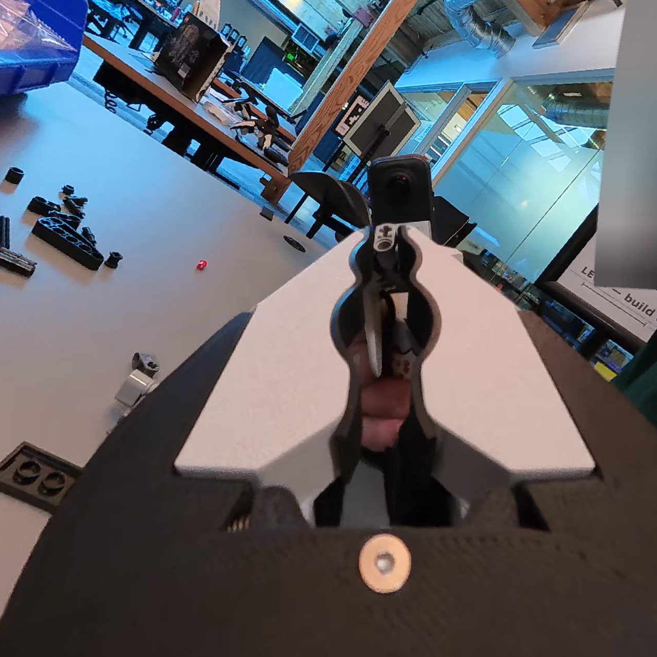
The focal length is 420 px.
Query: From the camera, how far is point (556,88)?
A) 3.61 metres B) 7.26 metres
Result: A
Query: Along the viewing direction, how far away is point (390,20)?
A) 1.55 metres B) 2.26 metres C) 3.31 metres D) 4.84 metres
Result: C
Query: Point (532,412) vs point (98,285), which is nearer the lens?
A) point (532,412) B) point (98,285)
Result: A
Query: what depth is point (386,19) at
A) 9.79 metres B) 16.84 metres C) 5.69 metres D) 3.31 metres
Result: D
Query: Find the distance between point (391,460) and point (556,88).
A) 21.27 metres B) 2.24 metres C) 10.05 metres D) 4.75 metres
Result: D
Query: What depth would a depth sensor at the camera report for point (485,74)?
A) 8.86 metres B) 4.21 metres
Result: B
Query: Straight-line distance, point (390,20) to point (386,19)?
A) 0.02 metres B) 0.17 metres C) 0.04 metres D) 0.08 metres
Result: C
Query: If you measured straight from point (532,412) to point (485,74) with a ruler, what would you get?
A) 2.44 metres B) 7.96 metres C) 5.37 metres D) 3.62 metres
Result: C
